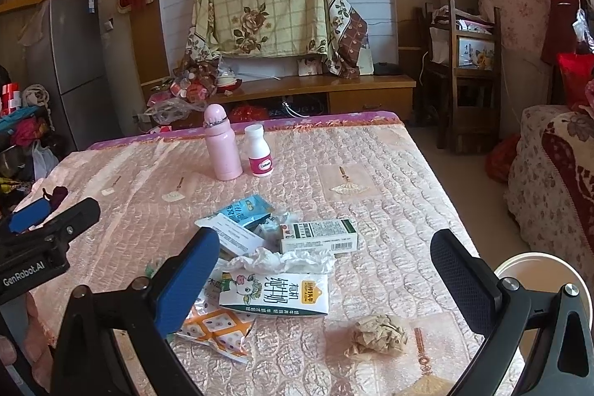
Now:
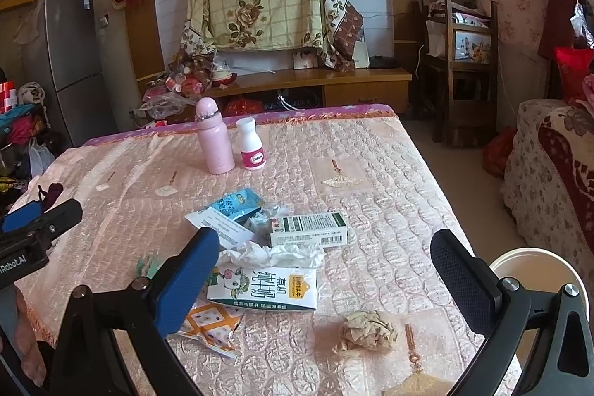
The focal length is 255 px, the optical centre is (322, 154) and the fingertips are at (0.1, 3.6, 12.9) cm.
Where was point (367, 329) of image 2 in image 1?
[379, 333]
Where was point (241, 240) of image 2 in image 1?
[251, 247]
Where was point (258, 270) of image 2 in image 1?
[271, 276]
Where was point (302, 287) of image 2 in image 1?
[314, 293]
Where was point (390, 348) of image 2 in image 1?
[400, 351]
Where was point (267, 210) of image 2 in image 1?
[277, 216]
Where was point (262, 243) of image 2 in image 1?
[273, 249]
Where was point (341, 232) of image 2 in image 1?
[351, 238]
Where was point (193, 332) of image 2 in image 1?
[204, 338]
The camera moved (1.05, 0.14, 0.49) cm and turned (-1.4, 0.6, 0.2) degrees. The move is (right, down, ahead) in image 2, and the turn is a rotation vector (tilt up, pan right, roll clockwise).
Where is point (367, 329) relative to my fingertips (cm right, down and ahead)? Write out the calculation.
Same point in image 1: (379, 333)
Lens distortion: too large to triangulate
Depth ≈ 19.7 cm
Right of the camera ≈ 4.3 cm
Down from the camera ≈ 16.6 cm
From the fingertips = (right, down, depth) - fingertips = (4.3, 16.6, 19.7) - (0.1, 3.6, 12.9) = (4.2, 13.0, 6.8) cm
Between the fingers? no
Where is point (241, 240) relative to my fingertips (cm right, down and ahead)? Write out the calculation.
Same point in image 1: (251, 247)
Lens distortion: small
Corrected for the turn = (251, 247) rotated by (1.4, -0.6, -0.2) degrees = (249, 241)
Parallax in x = 249 - 241 = 8 px, too small to triangulate
Depth ≈ 32.2 cm
Right of the camera ≈ -11.2 cm
Down from the camera ≈ 11.8 cm
From the fingertips = (right, down, depth) - fingertips = (-11.2, 11.8, 32.2) - (0.1, 3.6, 12.9) = (-11.3, 8.2, 19.3) cm
Between the fingers? no
